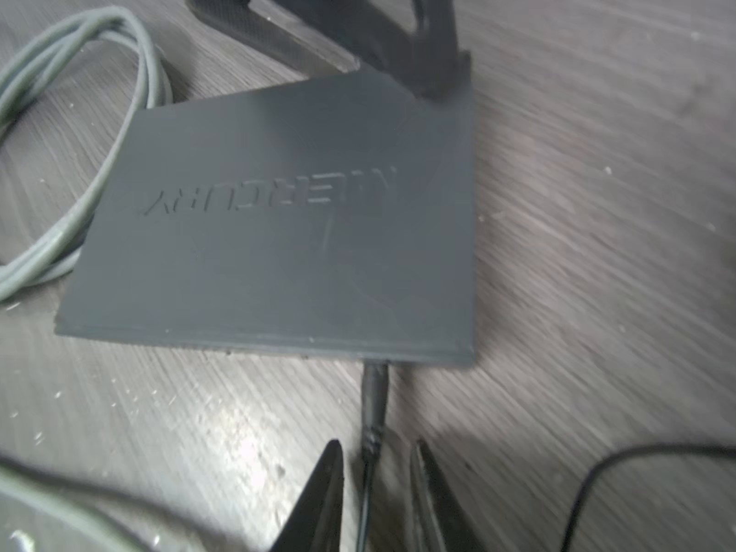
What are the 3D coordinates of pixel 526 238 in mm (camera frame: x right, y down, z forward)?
(56, -12, 108)

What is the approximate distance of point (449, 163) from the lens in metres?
0.098

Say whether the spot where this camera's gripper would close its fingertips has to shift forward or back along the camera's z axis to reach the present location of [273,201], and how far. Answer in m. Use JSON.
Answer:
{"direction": "forward", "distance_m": 0.022}

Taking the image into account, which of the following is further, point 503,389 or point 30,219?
point 30,219

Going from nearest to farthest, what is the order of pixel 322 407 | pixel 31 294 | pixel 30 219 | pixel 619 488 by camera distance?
pixel 619 488, pixel 322 407, pixel 31 294, pixel 30 219

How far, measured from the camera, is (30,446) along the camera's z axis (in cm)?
14.4

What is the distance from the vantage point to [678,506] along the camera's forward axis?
7.7 cm

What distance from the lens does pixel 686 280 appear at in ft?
0.297

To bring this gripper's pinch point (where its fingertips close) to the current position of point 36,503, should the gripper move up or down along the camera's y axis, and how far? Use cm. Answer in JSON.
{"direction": "down", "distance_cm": 3.6}

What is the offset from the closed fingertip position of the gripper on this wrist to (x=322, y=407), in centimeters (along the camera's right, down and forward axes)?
(-1.8, -0.7, 1.6)

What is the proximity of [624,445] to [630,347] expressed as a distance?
0.085 feet

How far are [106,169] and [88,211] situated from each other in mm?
23

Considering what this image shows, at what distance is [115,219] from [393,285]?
129mm

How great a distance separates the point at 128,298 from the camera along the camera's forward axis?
0.120 metres

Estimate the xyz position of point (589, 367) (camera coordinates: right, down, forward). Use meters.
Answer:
(0.067, 0.026, 0.091)

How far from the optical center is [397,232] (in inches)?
3.82

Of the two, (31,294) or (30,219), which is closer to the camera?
(31,294)

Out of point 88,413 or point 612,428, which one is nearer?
point 612,428

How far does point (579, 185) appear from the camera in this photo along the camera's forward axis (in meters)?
0.108

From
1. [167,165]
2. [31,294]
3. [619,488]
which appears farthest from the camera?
[31,294]

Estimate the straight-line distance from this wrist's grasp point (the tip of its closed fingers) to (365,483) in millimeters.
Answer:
10

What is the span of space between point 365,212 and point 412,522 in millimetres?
91

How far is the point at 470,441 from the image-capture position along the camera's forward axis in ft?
0.309

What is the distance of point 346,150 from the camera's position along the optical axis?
11.3 cm

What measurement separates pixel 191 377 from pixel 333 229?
86 millimetres

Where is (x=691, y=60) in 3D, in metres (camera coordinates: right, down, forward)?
(0.119, -0.074, 0.110)

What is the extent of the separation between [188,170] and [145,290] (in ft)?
0.162
